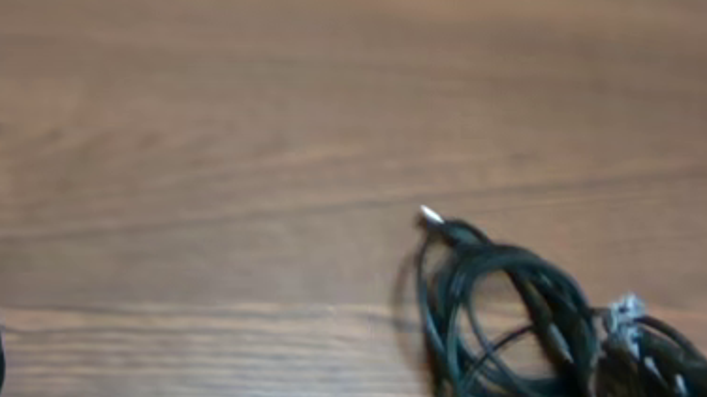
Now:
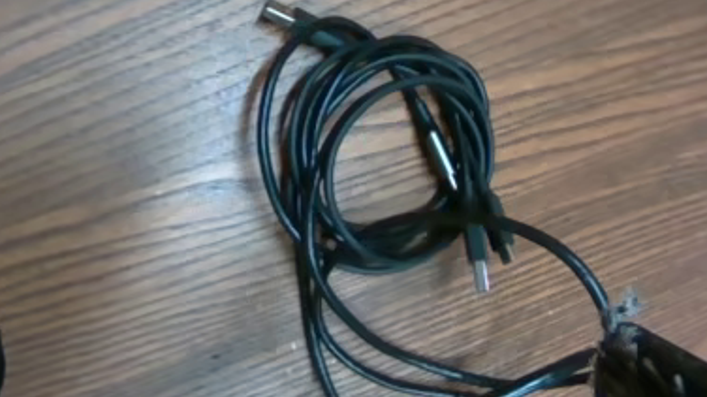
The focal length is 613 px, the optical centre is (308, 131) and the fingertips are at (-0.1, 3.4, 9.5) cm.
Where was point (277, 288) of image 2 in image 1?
out of view
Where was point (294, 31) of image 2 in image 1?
[438, 233]
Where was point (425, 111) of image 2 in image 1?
[542, 310]
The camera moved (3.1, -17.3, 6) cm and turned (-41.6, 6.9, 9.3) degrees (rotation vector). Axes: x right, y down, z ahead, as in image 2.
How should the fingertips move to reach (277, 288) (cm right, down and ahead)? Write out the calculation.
In image 1: out of view, so can't triangulate
Depth ≈ 26.4 cm
Right of the camera = (x - centre x) × depth / focal length = (277 - 308) × 26.4 / 613 = -1.3 cm
Down from the camera = (y - centre y) × depth / focal length = (288 - 131) × 26.4 / 613 = 6.8 cm
Offset = (right, down, depth) - fingertips = (-1.3, 6.8, 26.4) - (-0.1, 3.4, 9.5) = (-1.2, 3.4, 16.9) cm
Would the fingertips close on that exact spot? no
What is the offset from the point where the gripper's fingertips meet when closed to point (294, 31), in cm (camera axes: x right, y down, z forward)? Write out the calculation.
In image 1: (438, 233)
Lens distortion: small
Without the rotation = (438, 233) rotated by (41.6, -6.9, -9.3) degrees = (351, -272)
Shift in y = -272 - 31 = -303 px
Pixels from centre = -272 - 131 = -403 px
Depth = (focal length × move down - pixels from centre × move ahead) / shift = (613 × (-17.3) - (-403) × 6) / (-303) = (-10604.9 - (-2418)) / (-303) = -8186.9 / (-303) = 27.0 cm
Right of the camera = (x - centre x) × depth / focal length = (294 - 308) × 27.0 / 613 = -0.6 cm
Down from the camera = (y - centre y) × depth / focal length = (31 - 131) × 27.0 / 613 = -4.4 cm
Offset = (right, down, depth) - fingertips = (-0.6, -4.4, 27.0) - (-0.1, 3.4, 9.5) = (-0.5, -7.8, 17.5) cm
Would the fingertips close on that exact spot? no
